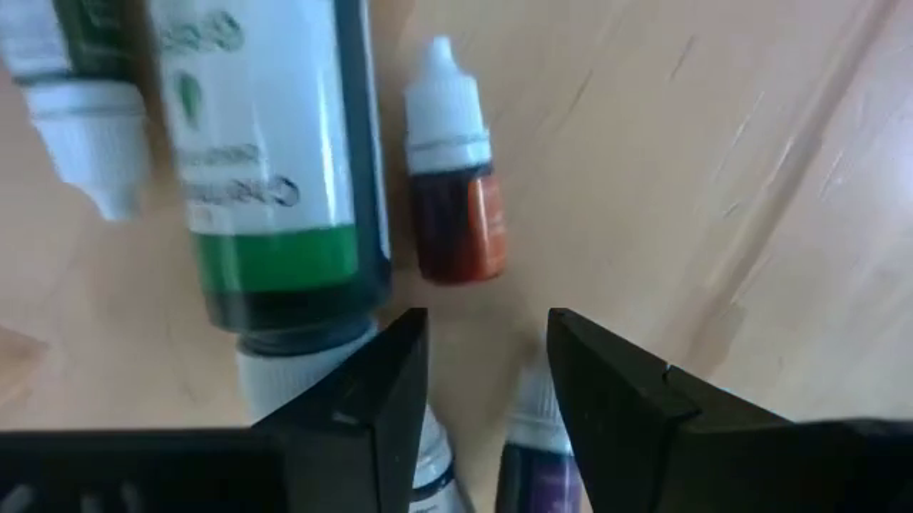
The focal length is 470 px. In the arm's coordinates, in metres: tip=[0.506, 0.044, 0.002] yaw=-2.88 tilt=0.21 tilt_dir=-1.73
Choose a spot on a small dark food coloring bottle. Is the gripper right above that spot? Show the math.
Small dark food coloring bottle: pixel (458, 207)
Where the gripper would land: (495, 326)
Error right in the image ≈ -0.011 m
Error up in the image ≈ 0.031 m
Image right, in the arm's axes = (cos(yaw), sin(yaw)) = (cos(-2.88), sin(-2.88)) = (-0.966, -0.259)
Image up, in the arm's axes = (-sin(yaw), cos(yaw)) = (0.259, -0.966)
Move = error right × image right + error up × image up = -0.011 × (-0.966, -0.259) + 0.031 × (0.259, -0.966) = (0.019, -0.027) m
Target = tip + move = (0.506, 0.044) + (0.019, -0.027) = (0.525, 0.017) m
Distance to move = √(0.019² + (-0.027)²) = 0.033 m
Lined up (within 0.02 m)? 0.033 ≥ 0.02, so no
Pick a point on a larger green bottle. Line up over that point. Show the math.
Larger green bottle: pixel (264, 59)
Where the gripper would land: (495, 326)
Error right in the image ≈ -0.041 m
Error up in the image ≈ 0.053 m
Image right, in the arm's axes = (cos(yaw), sin(yaw)) = (cos(-2.88), sin(-2.88)) = (-0.966, -0.259)
Image up, in the arm's axes = (-sin(yaw), cos(yaw)) = (0.259, -0.966)
Move = error right × image right + error up × image up = -0.041 × (-0.966, -0.259) + 0.053 × (0.259, -0.966) = (0.053, -0.041) m
Target = tip + move = (0.506, 0.044) + (0.053, -0.041) = (0.559, 0.003) m
Distance to move = √(0.053² + (-0.041)²) = 0.067 m
Lined up before moving (within 0.02 m)? 0.067 ≥ 0.02, so no
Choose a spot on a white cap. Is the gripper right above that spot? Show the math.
White cap: pixel (448, 143)
Where the gripper would land: (495, 326)
Error right in the image ≈ -0.013 m
Error up in the image ≈ 0.043 m
Image right, in the arm's axes = (cos(yaw), sin(yaw)) = (cos(-2.88), sin(-2.88)) = (-0.966, -0.259)
Image up, in the arm's axes = (-sin(yaw), cos(yaw)) = (0.259, -0.966)
Move = error right × image right + error up × image up = -0.013 × (-0.966, -0.259) + 0.043 × (0.259, -0.966) = (0.024, -0.038) m
Target = tip + move = (0.506, 0.044) + (0.024, -0.038) = (0.530, 0.006) m
Distance to move = √(0.024² + (-0.038)²) = 0.045 m
Lined up (within 0.02 m)? 0.045 ≥ 0.02, so no
